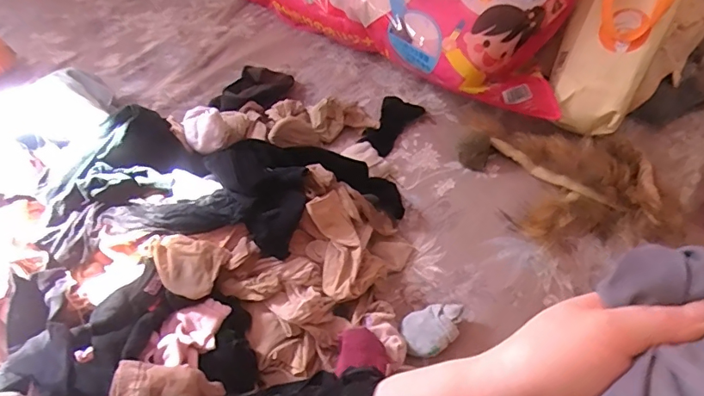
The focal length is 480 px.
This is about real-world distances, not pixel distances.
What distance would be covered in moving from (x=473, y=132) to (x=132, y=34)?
2.460 ft

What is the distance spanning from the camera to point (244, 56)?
100.2 centimetres

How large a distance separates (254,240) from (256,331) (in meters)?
0.108

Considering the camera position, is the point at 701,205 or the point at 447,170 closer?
the point at 447,170

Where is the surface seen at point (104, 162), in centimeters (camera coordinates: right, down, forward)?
(-32.5, -4.7, 63.7)

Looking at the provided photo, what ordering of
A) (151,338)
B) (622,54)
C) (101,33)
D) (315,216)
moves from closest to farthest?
(151,338) → (315,216) → (622,54) → (101,33)

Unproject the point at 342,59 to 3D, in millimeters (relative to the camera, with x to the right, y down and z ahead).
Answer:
(-20, -277, 973)

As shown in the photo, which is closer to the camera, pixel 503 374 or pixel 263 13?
pixel 503 374

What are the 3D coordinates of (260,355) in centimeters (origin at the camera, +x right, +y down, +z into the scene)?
(-10.7, 18.3, 56.3)

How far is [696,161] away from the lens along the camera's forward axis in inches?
32.70

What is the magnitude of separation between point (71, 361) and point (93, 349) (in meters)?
0.021

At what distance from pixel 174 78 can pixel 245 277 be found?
1.788 ft

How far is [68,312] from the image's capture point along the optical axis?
0.517 metres

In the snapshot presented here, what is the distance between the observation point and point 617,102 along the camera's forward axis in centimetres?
73.4

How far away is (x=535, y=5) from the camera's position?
0.710 meters

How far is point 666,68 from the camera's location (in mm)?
800

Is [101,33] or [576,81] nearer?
[576,81]

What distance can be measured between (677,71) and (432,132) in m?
0.424

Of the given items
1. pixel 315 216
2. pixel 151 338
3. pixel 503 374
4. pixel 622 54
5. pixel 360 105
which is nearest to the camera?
pixel 503 374

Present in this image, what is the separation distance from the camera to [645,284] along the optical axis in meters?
0.249

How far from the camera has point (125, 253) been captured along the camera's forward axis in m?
0.600

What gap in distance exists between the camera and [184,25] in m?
1.059

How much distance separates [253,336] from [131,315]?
136 millimetres
